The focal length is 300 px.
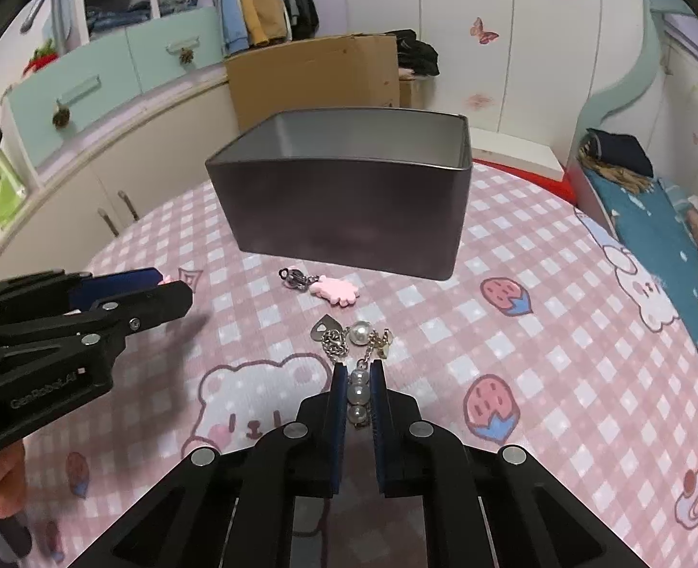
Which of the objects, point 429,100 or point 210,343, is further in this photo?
point 429,100

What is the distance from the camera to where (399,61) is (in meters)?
0.89

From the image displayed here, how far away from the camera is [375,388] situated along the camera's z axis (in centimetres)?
9.7

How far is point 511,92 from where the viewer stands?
3.256 ft

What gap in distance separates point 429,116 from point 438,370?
0.532 feet

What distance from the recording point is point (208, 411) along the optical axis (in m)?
0.12

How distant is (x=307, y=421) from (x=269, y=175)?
116 mm

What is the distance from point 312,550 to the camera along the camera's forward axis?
0.08 meters

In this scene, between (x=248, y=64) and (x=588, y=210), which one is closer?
(x=248, y=64)

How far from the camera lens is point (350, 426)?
0.11 meters

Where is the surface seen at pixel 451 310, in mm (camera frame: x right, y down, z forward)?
(53, 13, 148)

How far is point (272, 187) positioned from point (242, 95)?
852 millimetres

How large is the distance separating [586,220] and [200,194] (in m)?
0.36

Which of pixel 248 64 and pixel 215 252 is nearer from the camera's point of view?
pixel 215 252

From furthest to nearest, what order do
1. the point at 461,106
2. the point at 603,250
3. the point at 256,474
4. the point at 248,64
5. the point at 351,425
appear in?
the point at 461,106 > the point at 248,64 > the point at 603,250 > the point at 351,425 > the point at 256,474

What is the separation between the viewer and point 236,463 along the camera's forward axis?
2.68 inches

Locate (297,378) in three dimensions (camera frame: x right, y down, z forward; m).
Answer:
(-0.024, 0.043, 0.131)

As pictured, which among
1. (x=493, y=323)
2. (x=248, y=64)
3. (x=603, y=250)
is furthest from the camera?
(x=248, y=64)

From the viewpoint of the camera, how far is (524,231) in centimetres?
18.4

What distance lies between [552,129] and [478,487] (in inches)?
60.74

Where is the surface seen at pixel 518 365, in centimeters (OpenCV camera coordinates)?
(8.1, 3.8, 12.2)

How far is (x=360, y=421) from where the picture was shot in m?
0.11

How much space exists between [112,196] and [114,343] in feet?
2.30
